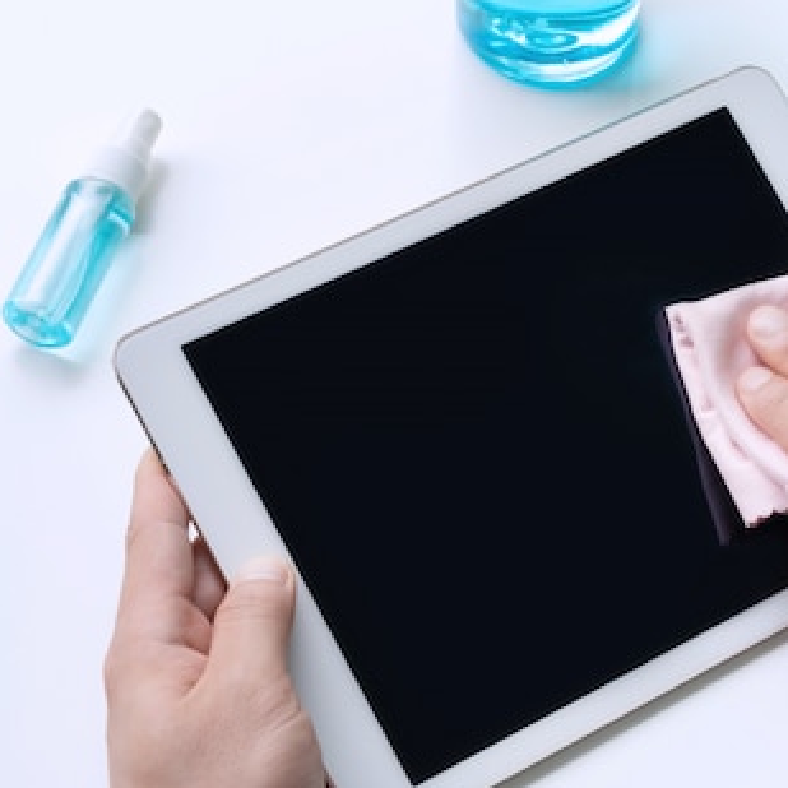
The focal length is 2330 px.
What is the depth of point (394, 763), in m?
0.744
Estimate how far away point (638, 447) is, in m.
0.784
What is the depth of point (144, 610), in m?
0.741
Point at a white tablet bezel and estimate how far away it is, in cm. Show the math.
Pixel: (253, 529)
Edges: (299, 689), (766, 77)
Apparent span = sqrt((766 - 299)^2 + (689 - 77)^2) = 770 px
Actual span: about 25.2 cm
Depth = focal length * actual span / apparent span = 2330 * 25.2 / 770 = 76.3 cm
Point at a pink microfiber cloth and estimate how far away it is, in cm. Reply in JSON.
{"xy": [733, 355], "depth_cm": 79.0}
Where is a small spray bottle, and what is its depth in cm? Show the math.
Pixel: (82, 238)
Edges: (26, 340), (151, 113)
Apparent span = sqrt((151 - 26)^2 + (340 - 113)^2) = 259 px
Actual span: about 9.0 cm
Depth = focal length * actual span / apparent span = 2330 * 9.0 / 259 = 81.0 cm
